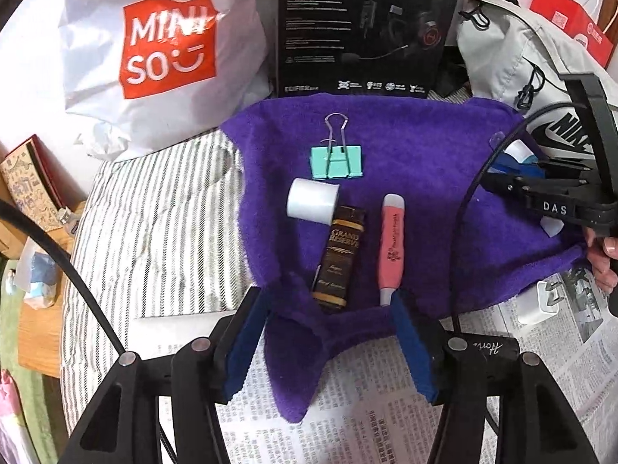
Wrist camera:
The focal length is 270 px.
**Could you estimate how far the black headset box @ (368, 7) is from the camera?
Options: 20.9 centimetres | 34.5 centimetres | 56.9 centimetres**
20.9 centimetres

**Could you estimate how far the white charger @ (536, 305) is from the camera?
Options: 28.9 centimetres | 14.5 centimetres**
14.5 centimetres

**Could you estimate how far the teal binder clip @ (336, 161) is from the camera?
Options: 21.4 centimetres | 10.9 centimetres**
21.4 centimetres

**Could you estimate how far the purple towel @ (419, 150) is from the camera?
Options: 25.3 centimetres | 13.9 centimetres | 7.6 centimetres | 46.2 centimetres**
25.3 centimetres

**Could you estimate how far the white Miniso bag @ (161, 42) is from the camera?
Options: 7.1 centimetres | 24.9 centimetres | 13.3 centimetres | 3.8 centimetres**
13.3 centimetres

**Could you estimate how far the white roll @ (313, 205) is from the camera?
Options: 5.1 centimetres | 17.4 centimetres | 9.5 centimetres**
17.4 centimetres

